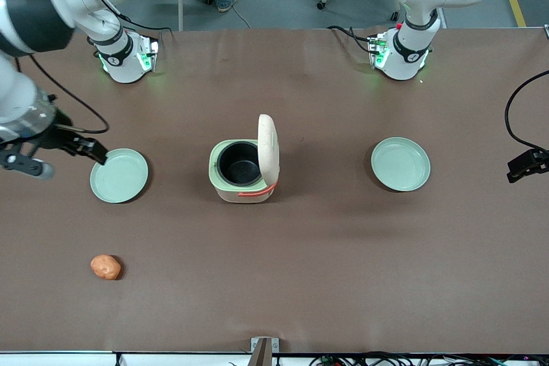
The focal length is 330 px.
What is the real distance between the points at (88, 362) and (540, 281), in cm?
135.5
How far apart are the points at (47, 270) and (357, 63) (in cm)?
131.3
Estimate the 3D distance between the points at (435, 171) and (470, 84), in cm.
41.4
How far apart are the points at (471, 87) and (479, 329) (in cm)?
85.7
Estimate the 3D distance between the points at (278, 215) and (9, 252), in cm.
87.6
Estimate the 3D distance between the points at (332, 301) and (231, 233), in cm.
37.4
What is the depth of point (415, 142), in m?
1.171
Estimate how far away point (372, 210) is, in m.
1.092
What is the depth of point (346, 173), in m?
1.149
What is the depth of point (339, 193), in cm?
112.1
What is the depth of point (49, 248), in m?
1.077
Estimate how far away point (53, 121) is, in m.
0.560
